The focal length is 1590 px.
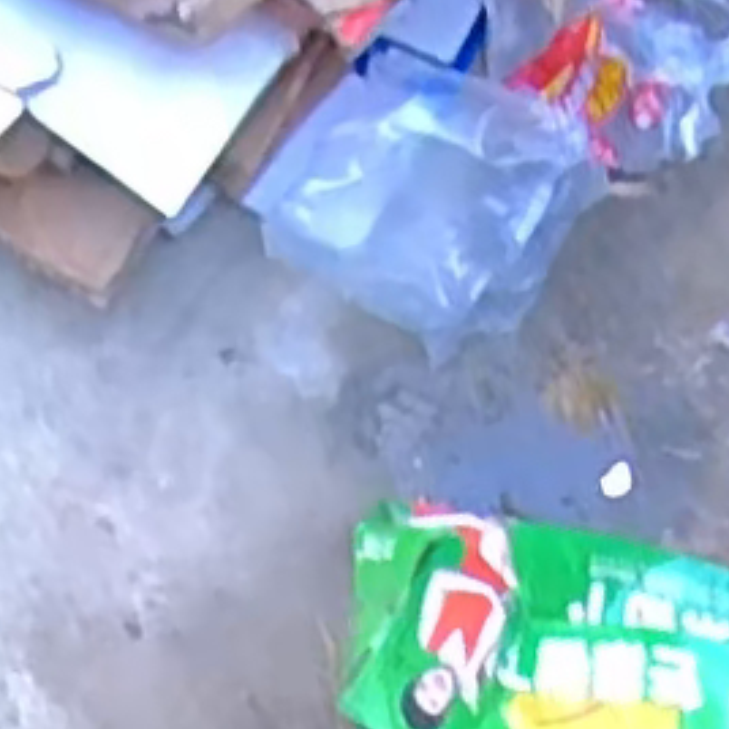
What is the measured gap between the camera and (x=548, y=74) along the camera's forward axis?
4.362 ft

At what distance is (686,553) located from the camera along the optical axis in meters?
1.232

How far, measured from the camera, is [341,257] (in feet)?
4.194

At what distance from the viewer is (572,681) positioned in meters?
1.070

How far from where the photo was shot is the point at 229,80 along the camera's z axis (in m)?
1.101

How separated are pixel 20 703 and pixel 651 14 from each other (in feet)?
2.436

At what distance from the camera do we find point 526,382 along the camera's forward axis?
128.4 centimetres

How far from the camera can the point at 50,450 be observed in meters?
1.281

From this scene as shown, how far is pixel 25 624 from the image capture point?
123.5 cm

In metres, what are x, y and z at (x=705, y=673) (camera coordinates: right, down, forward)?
(0.236, 0.213, 1.081)

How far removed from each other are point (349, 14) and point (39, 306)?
411 mm

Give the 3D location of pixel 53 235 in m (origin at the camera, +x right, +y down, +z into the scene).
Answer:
(-0.232, -0.095, 1.207)

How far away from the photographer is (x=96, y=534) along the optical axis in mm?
1252

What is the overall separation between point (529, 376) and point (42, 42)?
0.457 m

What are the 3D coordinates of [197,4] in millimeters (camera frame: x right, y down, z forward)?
(-100, -215, 981)

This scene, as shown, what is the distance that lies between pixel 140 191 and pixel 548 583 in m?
0.410
